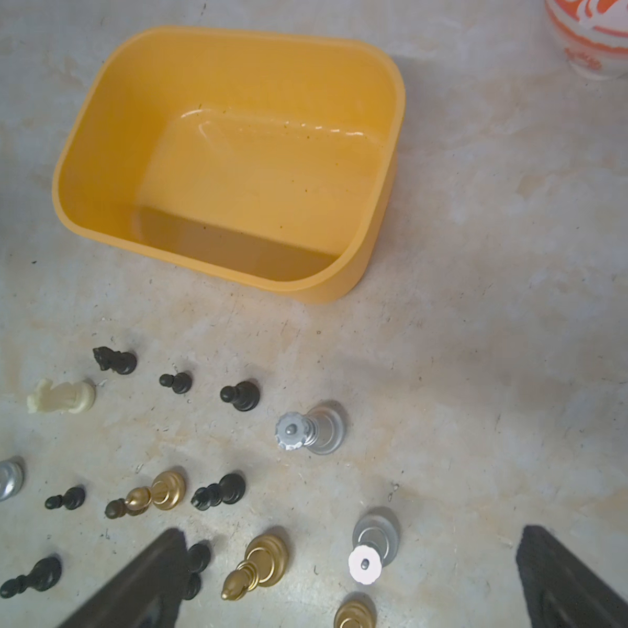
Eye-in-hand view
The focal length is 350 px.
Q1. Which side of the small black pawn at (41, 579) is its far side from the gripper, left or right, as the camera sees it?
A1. left

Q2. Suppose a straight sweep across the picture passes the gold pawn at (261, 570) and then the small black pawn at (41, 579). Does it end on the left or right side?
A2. left

